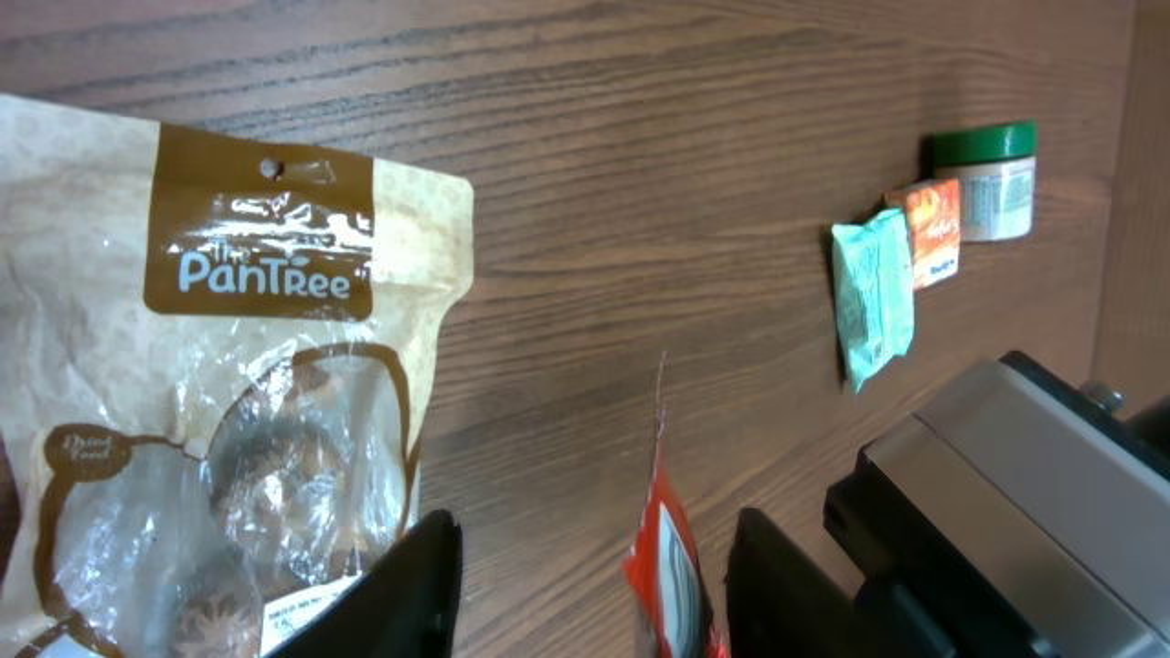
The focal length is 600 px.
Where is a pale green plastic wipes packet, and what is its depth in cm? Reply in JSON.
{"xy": [871, 247], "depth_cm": 40.9}
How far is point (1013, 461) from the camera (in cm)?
12.8
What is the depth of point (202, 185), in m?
0.197
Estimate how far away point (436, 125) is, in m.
0.249
